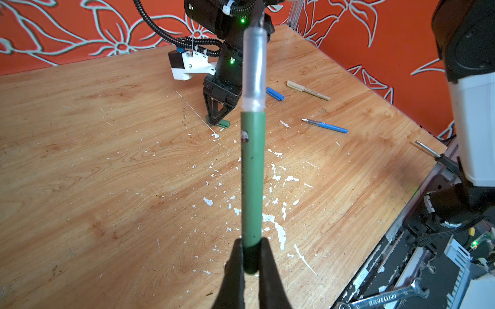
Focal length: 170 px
Input: For the blue pen at <318, 123> and the green pen at <253, 116>, which is farther from the camera?
Output: the blue pen
Input: Compute the depth of the blue cap at <270, 91> in camera coordinates. No need to be exact.
Output: about 19in
Input: Can you tell how far the beige pen at <298, 87> is from the camera? No need to be exact.
Output: about 21in
